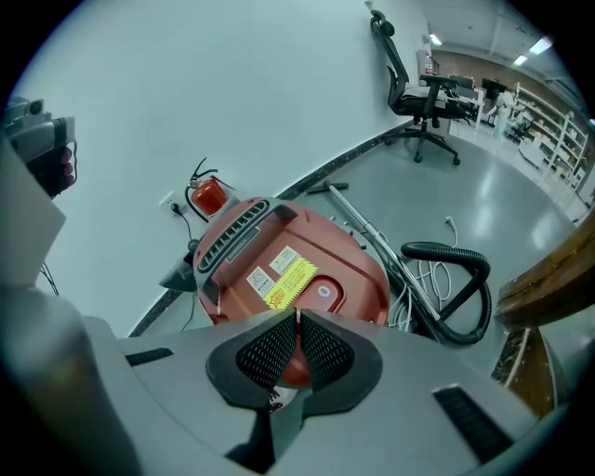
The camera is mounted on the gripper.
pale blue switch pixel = Not in view
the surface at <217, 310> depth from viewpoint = 13.0 centimeters
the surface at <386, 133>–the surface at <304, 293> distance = 168.1 centimeters
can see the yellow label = True
